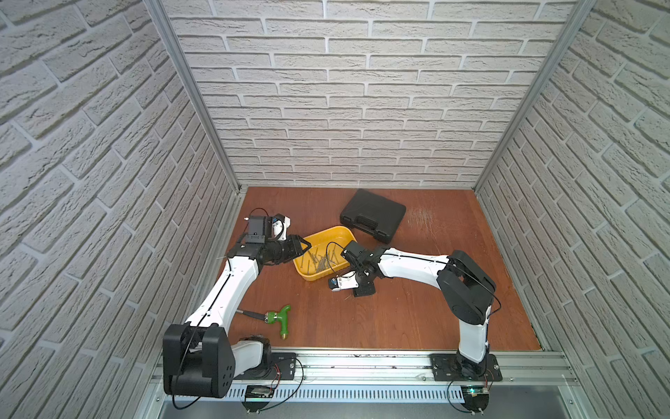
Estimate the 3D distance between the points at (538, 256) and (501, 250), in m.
0.203
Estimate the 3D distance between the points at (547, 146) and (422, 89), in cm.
45.8
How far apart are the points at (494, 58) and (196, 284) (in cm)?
130.9
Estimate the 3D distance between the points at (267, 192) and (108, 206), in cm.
67.4
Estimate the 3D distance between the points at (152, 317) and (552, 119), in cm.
137.7
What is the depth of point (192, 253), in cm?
92.5
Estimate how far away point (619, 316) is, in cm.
61.9
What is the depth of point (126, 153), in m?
0.629
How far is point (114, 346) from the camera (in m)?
0.612
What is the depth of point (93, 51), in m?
0.542
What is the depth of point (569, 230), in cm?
75.2
